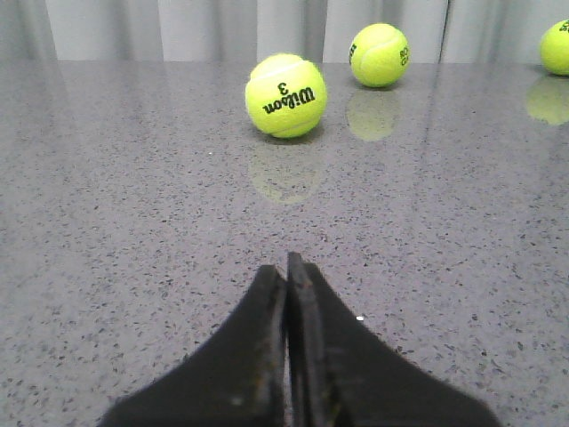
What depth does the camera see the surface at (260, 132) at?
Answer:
394 mm
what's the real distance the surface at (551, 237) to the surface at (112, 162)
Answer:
304 mm
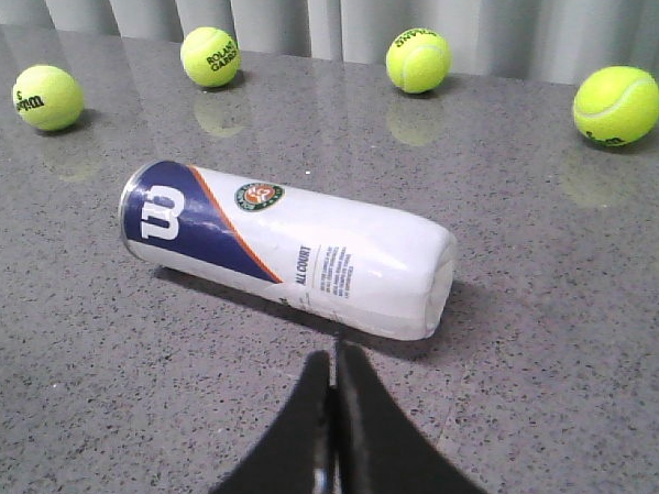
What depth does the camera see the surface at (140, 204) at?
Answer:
336 mm
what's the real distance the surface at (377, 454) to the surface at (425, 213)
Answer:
363 mm
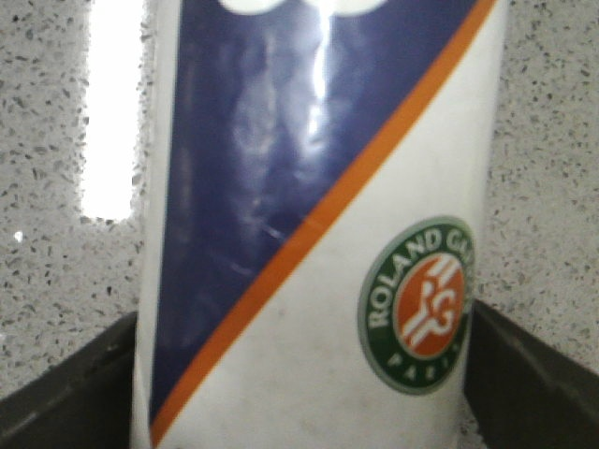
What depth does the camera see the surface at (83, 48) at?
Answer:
130 mm
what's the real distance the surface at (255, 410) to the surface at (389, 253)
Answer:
31 mm
